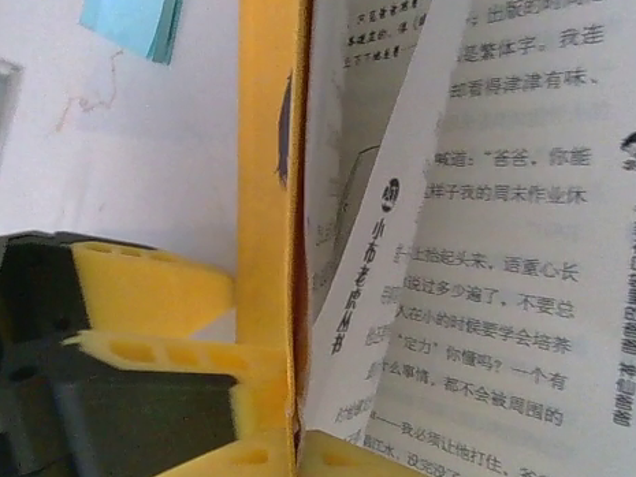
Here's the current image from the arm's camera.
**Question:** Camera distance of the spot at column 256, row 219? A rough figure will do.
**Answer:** About 19 centimeters

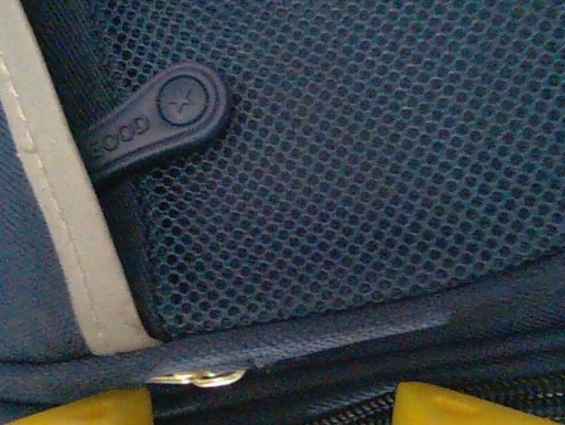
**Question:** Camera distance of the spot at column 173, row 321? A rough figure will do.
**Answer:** About 9 centimeters

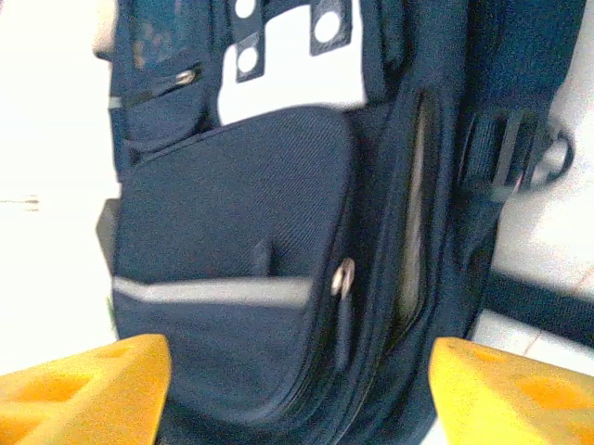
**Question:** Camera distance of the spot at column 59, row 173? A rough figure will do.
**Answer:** About 67 centimeters

